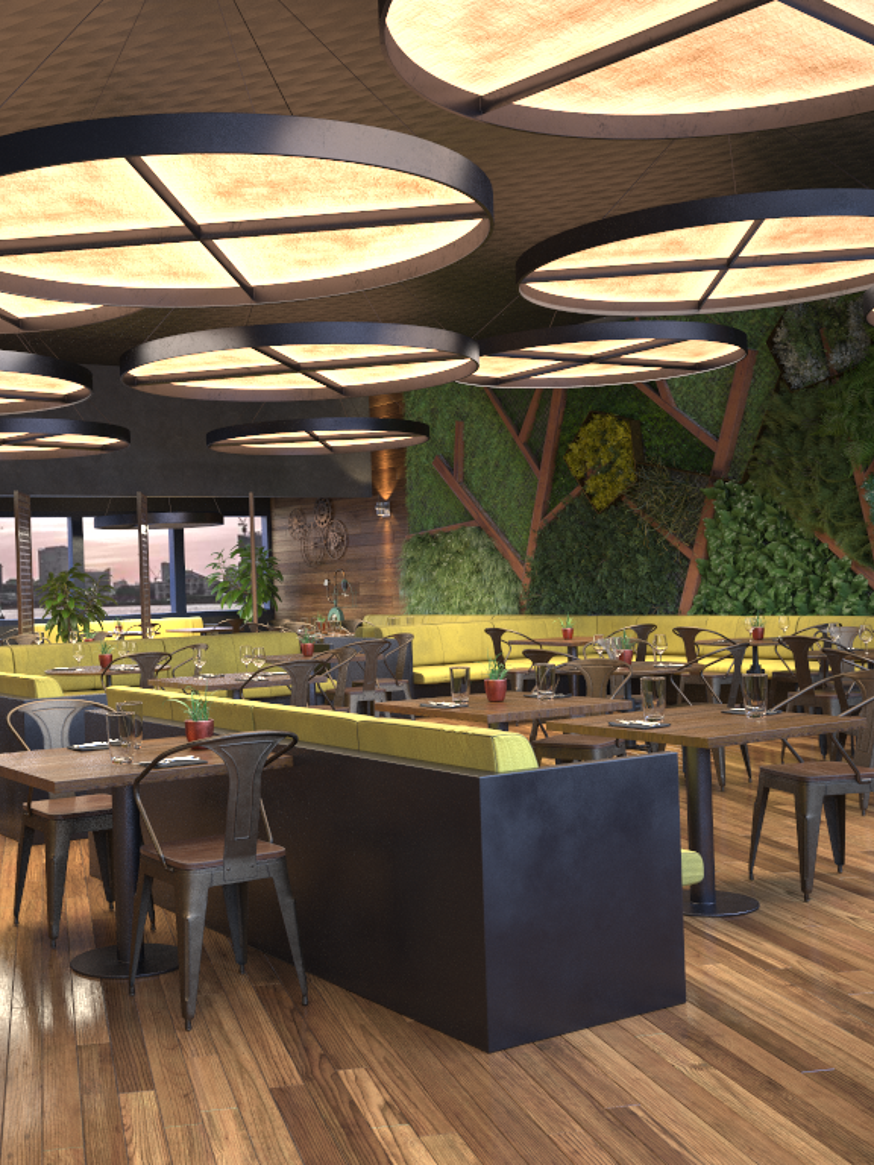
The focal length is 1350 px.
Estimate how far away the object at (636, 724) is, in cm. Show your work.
Endpoints: (608, 724), (670, 724)
Actual span ≈ 24.7 cm
Span in pixels = 670 − 608 = 62 px
Depth = focal length × actual span / span in pixels = 1350 × 24.7 / 62 = 537.8 cm
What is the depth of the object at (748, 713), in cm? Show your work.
Endpoints: (721, 711), (780, 713)
Actual span ≈ 25.2 cm
Span in pixels = √((780 − 721)² + (713 − 711)²) = 59 px
Depth = focal length × actual span / span in pixels = 1350 × 25.2 / 59 = 576.6 cm
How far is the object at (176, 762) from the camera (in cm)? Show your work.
Endpoints: (154, 764), (207, 760)
Actual span ≈ 18.7 cm
Span in pixels = √((207 − 154)² + (764 − 760)²) = 53 px
Depth = focal length × actual span / span in pixels = 1350 × 18.7 / 53 = 476.3 cm
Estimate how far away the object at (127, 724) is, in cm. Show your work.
Endpoints: (132, 702), (133, 751)
Actual span ≈ 19.1 cm
Span in pixels = √((133 − 132)² + (751 − 702)²) = 49 px
Depth = focal length × actual span / span in pixels = 1350 × 19.1 / 49 = 526.2 cm
